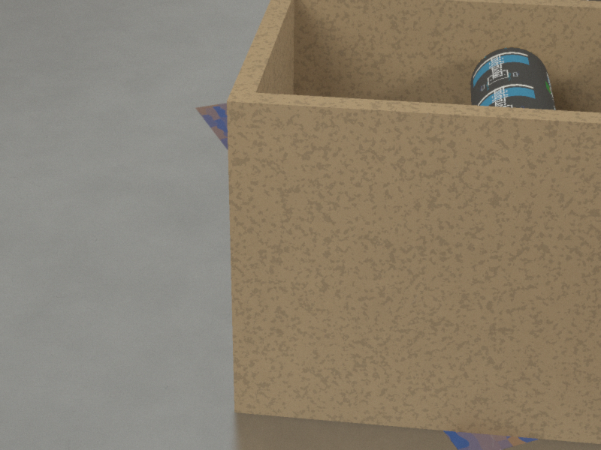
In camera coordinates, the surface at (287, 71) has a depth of 784 mm.
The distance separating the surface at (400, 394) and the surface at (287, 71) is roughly 232 mm.
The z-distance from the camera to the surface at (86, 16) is 1377 mm.
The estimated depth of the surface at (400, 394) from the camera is 720 mm.
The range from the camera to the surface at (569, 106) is 809 mm.
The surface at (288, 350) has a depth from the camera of 714 mm.
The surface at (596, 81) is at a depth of 797 mm.
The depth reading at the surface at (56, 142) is 1082 mm.
